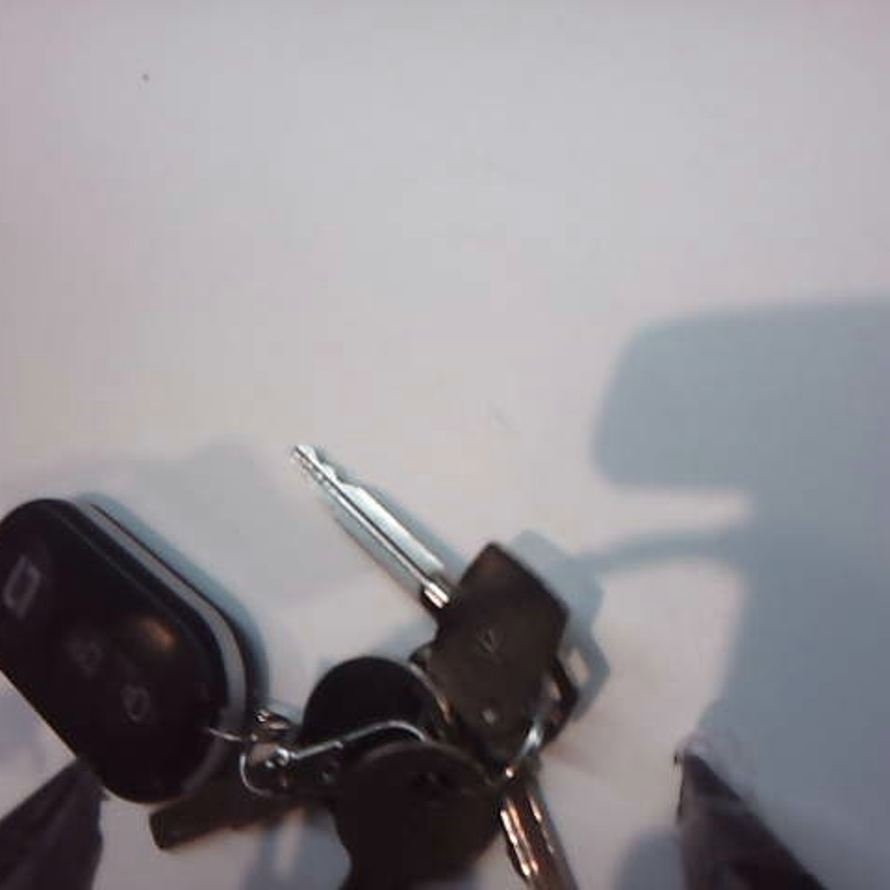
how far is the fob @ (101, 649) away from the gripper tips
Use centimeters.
Estimated at 7.8 cm.
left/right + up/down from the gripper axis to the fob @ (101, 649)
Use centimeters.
The gripper should go 5.7 cm to the left and 2.8 cm down.
